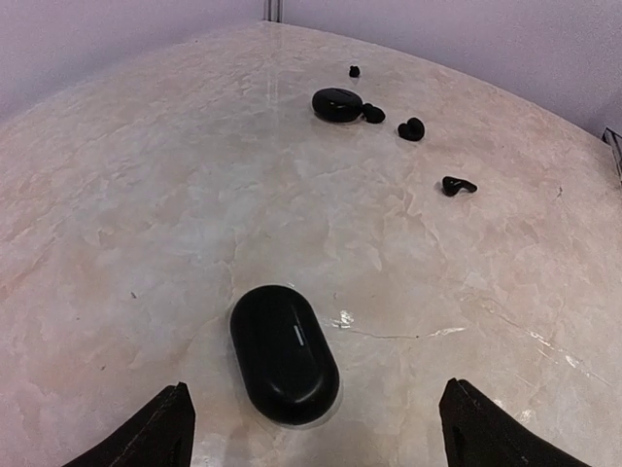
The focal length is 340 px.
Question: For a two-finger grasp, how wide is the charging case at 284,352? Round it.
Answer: 4 centimeters

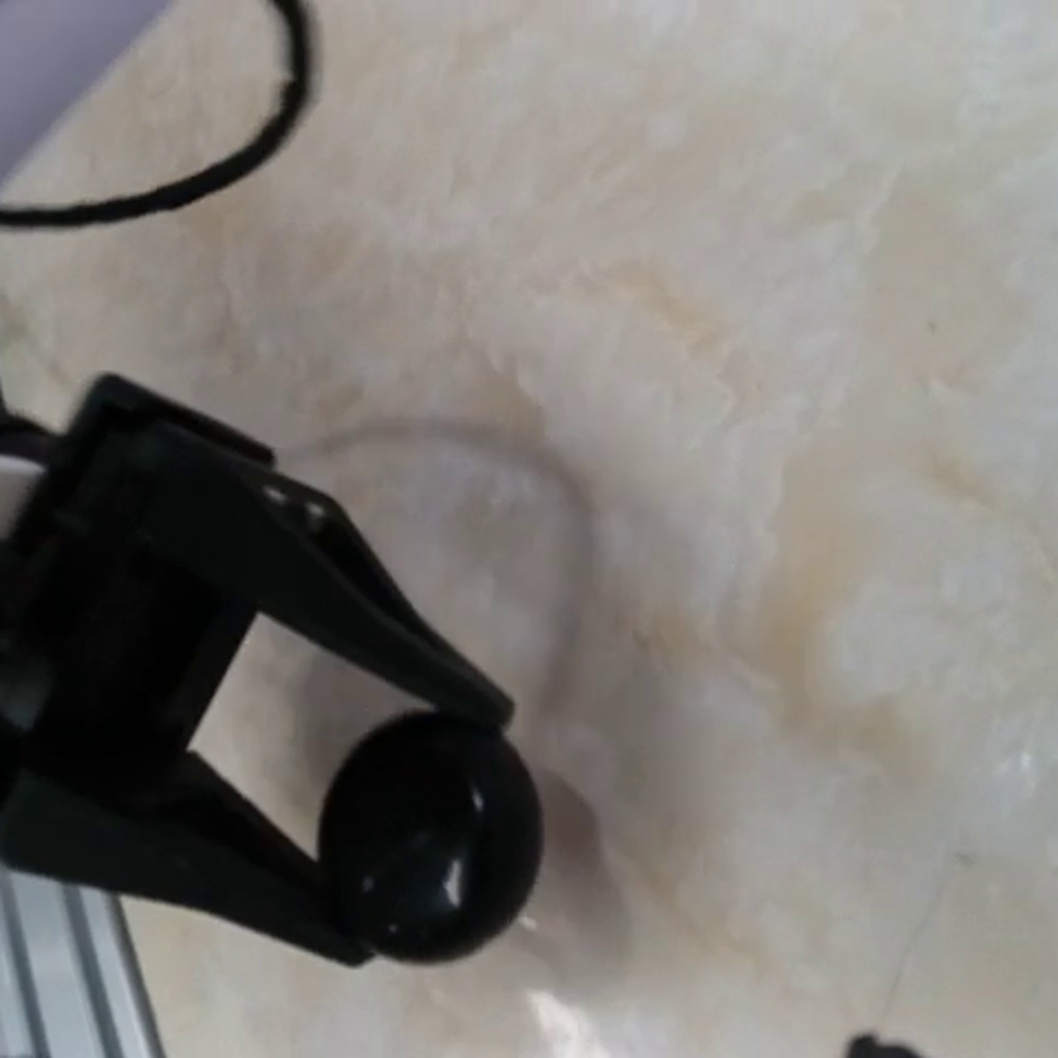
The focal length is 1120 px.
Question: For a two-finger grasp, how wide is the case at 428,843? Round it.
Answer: 4 centimeters

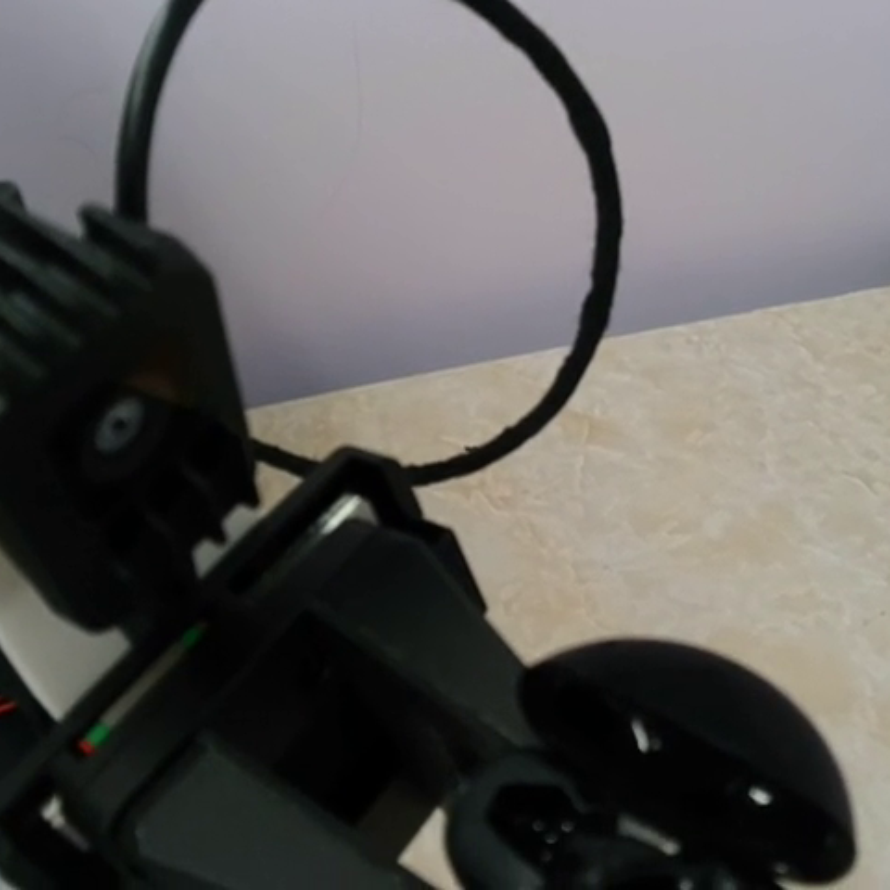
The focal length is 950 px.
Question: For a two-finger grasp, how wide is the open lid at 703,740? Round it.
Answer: 2 centimeters

